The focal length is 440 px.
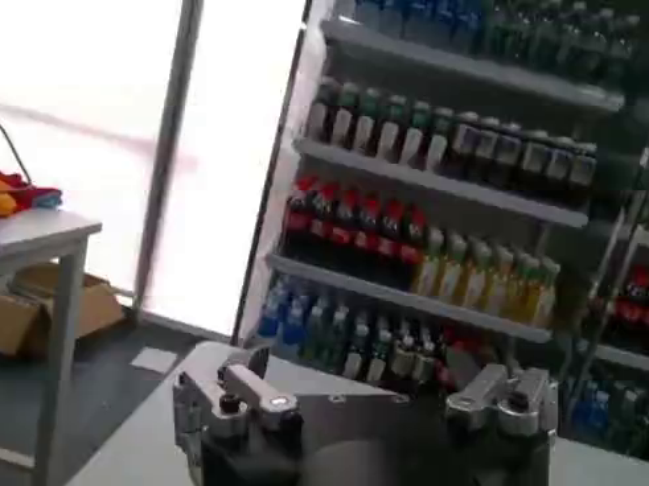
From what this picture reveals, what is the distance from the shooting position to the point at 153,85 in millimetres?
1952

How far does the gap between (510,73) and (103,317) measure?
70.28 inches

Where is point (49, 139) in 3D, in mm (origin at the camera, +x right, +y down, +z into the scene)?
(-1270, -479, 2039)

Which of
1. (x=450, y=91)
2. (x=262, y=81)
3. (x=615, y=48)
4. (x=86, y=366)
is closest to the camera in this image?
(x=615, y=48)

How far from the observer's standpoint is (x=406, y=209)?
1420 mm

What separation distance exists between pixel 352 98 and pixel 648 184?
823 mm

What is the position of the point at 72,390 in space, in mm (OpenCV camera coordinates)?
(-905, 529, 1569)

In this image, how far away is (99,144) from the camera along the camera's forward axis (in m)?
2.02

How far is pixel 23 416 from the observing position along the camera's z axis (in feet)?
4.54

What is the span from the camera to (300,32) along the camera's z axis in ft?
3.77

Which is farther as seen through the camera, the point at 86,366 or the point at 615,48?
the point at 86,366

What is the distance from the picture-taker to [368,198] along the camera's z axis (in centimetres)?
140.5

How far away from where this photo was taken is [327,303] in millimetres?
1434

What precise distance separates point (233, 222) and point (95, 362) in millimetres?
798

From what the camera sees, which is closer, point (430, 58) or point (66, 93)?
point (430, 58)

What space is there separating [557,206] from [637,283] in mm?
345

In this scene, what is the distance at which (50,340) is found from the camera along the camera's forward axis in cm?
99.8
